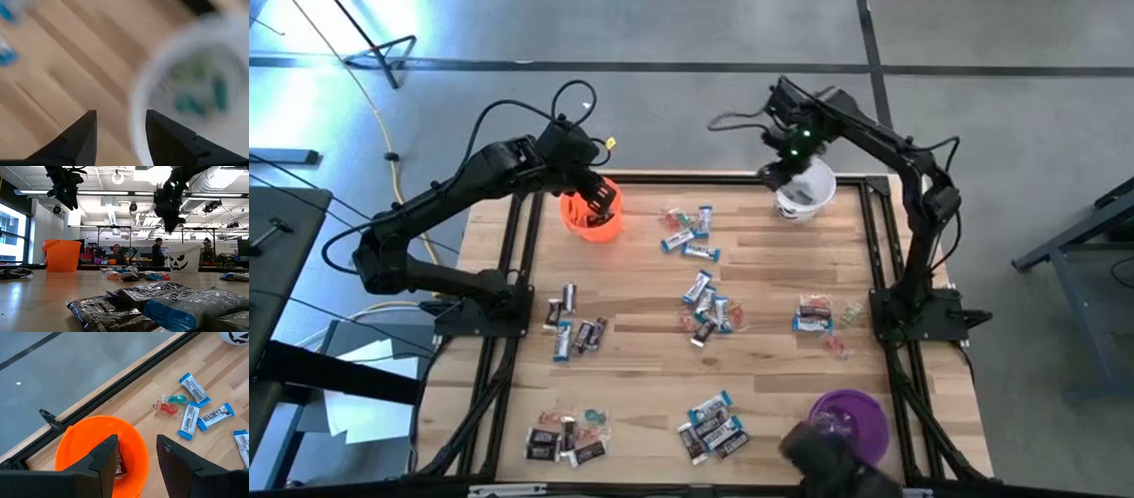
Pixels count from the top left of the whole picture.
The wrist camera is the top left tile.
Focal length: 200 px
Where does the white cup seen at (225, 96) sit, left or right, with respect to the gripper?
Going by the photo, right.

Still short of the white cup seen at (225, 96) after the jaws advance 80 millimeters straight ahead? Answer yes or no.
Yes

